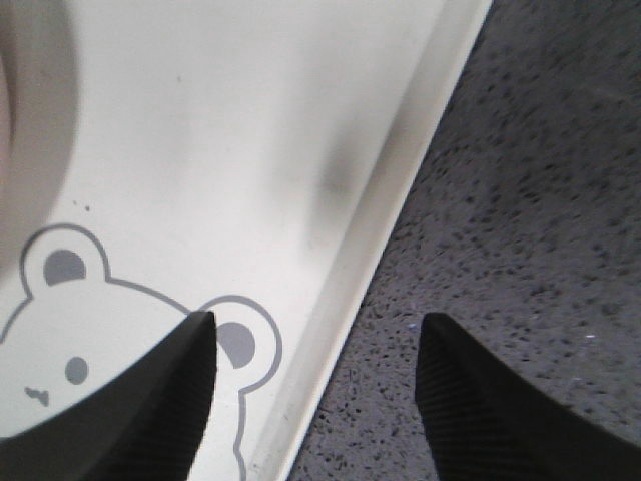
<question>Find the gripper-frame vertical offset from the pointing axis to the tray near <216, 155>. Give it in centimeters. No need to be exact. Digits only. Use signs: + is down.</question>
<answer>-3</answer>
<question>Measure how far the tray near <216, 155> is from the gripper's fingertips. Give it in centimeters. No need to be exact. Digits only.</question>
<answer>9</answer>
